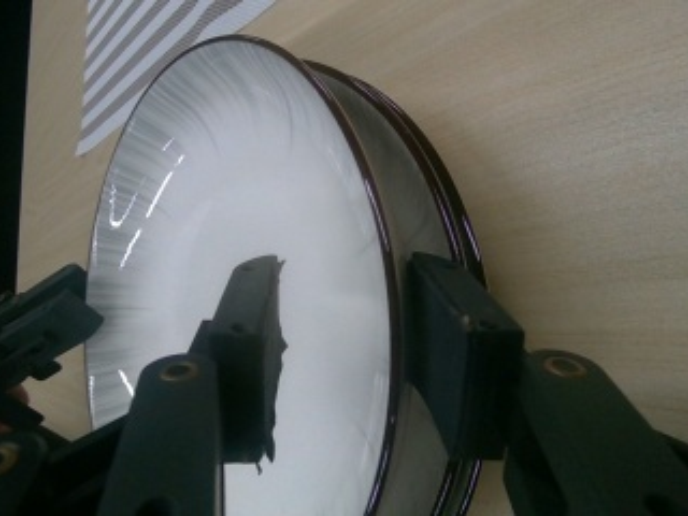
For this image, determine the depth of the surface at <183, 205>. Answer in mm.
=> Maybe 209 mm.
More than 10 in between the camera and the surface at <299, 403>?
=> No.
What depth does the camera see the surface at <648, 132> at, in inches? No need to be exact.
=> Roughly 5 in from the viewpoint.
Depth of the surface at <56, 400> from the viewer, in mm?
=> Estimated at 410 mm.
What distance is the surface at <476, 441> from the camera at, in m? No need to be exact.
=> Around 0.08 m.
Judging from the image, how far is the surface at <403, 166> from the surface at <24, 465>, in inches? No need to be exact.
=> It comes to 4 in.
